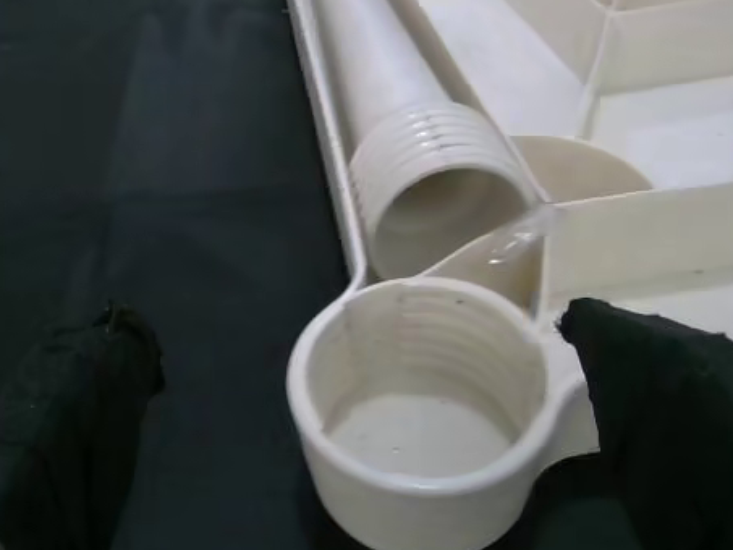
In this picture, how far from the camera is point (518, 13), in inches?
14.3

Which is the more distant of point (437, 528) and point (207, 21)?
point (207, 21)

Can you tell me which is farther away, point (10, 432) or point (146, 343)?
point (146, 343)

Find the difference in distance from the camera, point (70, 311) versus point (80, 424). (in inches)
6.4

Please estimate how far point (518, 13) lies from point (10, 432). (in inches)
14.1

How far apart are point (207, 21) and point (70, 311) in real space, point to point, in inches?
9.8

